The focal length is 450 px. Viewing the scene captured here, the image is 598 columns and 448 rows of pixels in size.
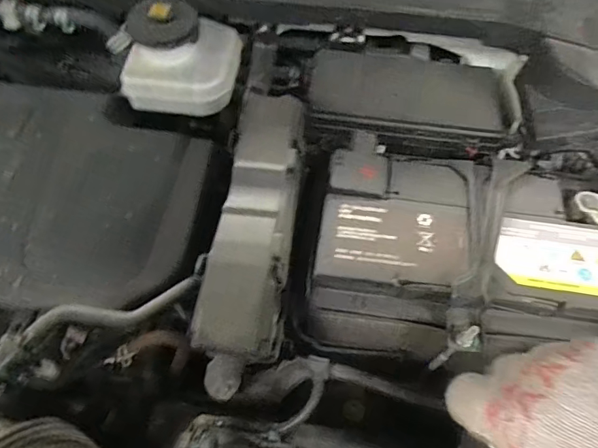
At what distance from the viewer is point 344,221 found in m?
0.40

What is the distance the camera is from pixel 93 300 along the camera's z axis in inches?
16.46

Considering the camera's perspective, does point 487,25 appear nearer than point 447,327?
No

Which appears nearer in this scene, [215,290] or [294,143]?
[215,290]

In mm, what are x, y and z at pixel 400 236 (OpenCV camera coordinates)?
(89, 11, 391)

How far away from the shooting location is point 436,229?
0.39 meters

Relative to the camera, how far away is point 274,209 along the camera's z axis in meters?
0.39

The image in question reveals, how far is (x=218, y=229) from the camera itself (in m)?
0.37

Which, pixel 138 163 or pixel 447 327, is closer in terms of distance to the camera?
pixel 447 327

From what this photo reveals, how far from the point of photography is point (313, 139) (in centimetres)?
48.7

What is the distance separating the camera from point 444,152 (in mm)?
506

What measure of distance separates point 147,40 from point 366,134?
0.24 metres

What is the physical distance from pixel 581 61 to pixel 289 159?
0.32m

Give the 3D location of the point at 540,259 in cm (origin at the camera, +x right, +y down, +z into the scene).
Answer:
(20.6, 3.1, 37.7)

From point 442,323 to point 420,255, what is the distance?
0.06 m

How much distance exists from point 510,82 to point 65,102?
1.671 feet

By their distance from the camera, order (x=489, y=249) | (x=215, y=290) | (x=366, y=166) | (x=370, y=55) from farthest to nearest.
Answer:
(x=370, y=55) → (x=366, y=166) → (x=489, y=249) → (x=215, y=290)

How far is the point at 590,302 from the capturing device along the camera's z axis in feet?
1.17

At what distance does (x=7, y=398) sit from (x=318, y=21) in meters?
0.54

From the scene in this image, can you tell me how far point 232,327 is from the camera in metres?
0.33

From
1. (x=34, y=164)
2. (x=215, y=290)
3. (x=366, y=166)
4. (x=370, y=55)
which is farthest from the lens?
(x=370, y=55)

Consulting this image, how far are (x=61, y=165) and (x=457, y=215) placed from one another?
1.296 feet

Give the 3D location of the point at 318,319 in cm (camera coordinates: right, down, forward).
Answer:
(1.7, 8.2, 38.4)
